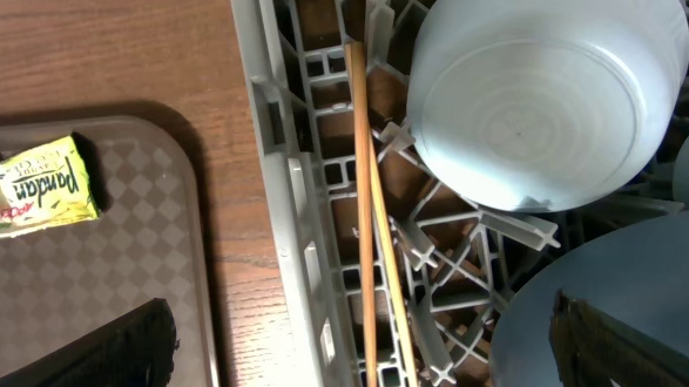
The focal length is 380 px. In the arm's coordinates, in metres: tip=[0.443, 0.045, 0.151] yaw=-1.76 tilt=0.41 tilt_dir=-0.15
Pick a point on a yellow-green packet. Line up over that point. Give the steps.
Yellow-green packet: at (38, 198)
Where the gripper would land: (359, 246)
Gap right in the image ≈ -0.211 m
Gap up in the image ≈ 0.027 m
Image right, in the arm's axes = (cos(yaw), sin(yaw)) = (cos(-1.76), sin(-1.76)) = (-0.188, -0.982)
Image up, in the arm's axes = (-sin(yaw), cos(yaw)) = (0.982, -0.188)
Move = gap right * image right + gap up * image up = -0.211 * (-0.188, -0.982) + 0.027 * (0.982, -0.188) = (0.066, 0.202) m
New position = tip + move = (0.443, 0.045) + (0.066, 0.202) = (0.509, 0.247) m
Length of the move = sqrt(0.066^2 + 0.202^2) = 0.213 m
Lined up to begin with (within 0.02 m)? 0.213 >= 0.02, so no
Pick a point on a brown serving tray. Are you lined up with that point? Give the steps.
Brown serving tray: at (69, 275)
Where the gripper would land: (359, 246)
Gap right in the image ≈ -0.199 m
Gap up in the image ≈ -0.026 m
Image right, in the arm's axes = (cos(yaw), sin(yaw)) = (cos(-1.76), sin(-1.76)) = (-0.188, -0.982)
Image up, in the arm's axes = (-sin(yaw), cos(yaw)) = (0.982, -0.188)
Move = gap right * image right + gap up * image up = -0.199 * (-0.188, -0.982) + (-0.026) * (0.982, -0.188) = (0.012, 0.200) m
New position = tip + move = (0.443, 0.045) + (0.012, 0.200) = (0.455, 0.245) m
Length of the move = sqrt(0.012^2 + 0.200^2) = 0.200 m
Lined up (within 0.02 m)? 0.200 >= 0.02, so no
